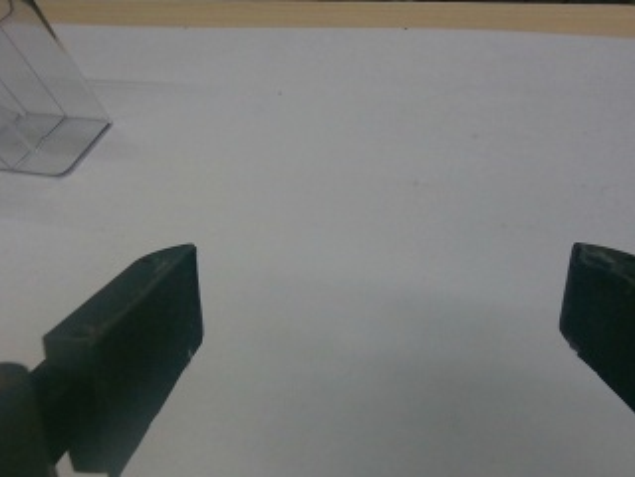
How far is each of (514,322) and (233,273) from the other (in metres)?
0.13

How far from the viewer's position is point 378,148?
257 mm

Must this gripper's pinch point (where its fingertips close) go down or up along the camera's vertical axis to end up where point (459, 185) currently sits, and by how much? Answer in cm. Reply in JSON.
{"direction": "up", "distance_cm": 3.5}

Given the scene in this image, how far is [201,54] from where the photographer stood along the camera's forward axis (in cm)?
35.8

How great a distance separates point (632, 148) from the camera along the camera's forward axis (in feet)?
0.74

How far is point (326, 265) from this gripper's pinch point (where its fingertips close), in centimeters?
10.1

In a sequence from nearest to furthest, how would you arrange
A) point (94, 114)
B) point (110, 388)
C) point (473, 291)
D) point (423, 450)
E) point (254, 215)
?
point (110, 388) < point (423, 450) < point (473, 291) < point (254, 215) < point (94, 114)

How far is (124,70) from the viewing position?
363 mm

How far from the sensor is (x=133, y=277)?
79 millimetres

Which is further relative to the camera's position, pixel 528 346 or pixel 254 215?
pixel 254 215

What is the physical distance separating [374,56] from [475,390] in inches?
9.74

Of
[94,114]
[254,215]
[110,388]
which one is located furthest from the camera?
[94,114]

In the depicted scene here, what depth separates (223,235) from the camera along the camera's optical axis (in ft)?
0.77

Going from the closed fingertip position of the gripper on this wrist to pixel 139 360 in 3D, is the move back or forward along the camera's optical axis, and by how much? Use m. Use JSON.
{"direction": "back", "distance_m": 0.040}

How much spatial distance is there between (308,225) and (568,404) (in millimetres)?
141

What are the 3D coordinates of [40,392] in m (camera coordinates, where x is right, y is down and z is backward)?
(-0.037, 0.020, -0.059)

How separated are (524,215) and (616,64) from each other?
0.15 m

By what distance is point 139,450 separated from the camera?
0.17 m

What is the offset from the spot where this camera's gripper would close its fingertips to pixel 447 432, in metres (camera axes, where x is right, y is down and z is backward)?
(0.033, 0.066, -0.046)

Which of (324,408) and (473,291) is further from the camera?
(473,291)

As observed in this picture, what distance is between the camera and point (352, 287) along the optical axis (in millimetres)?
202

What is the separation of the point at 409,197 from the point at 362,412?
11.4 centimetres

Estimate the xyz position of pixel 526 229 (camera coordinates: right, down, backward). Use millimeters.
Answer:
(103, -4, -206)

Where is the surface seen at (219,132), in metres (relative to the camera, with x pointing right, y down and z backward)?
(-0.065, -0.070, -0.290)

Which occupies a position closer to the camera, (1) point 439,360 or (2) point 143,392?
(2) point 143,392

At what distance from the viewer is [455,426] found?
0.519 feet

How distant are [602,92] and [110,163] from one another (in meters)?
0.32
